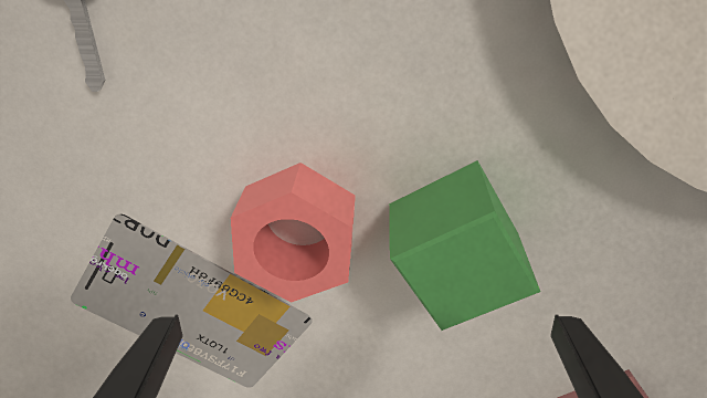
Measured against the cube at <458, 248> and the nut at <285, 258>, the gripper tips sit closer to the cube.
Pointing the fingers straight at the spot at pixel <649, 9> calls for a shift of 7.3 cm right and 6.2 cm up.
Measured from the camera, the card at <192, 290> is 20.5 cm away.
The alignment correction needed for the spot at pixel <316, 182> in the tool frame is 1.6 cm left and 0.6 cm up.
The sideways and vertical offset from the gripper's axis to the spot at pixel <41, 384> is 15.0 cm left and 10.8 cm down.
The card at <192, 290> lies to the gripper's left.
